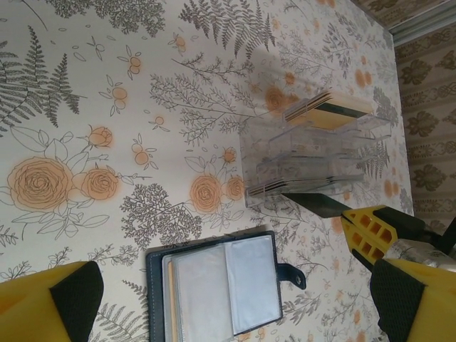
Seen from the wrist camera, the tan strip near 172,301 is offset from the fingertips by two inches left.
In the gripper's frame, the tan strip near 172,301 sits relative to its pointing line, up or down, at six inches down.
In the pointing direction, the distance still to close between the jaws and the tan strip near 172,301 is four inches.
